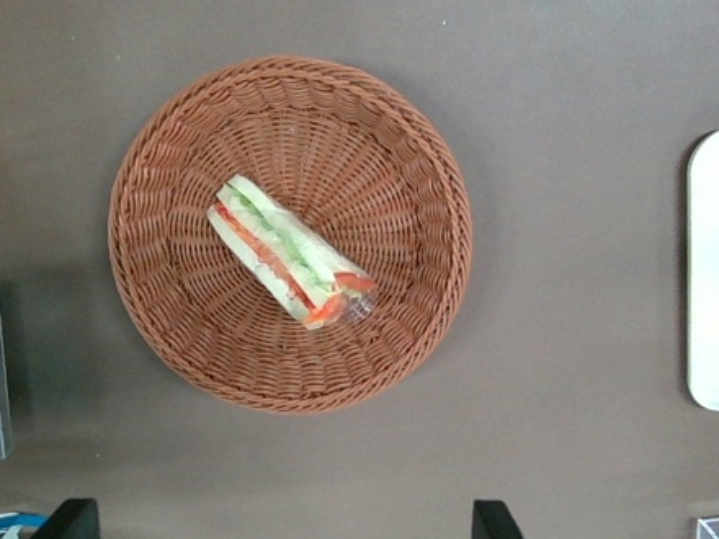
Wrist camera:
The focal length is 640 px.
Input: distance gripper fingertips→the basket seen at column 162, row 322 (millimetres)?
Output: Around 408 mm
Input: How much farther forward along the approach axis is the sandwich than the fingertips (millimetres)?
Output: Around 317 mm
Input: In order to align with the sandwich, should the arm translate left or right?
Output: Left
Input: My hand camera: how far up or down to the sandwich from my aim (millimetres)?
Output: Up 40 mm
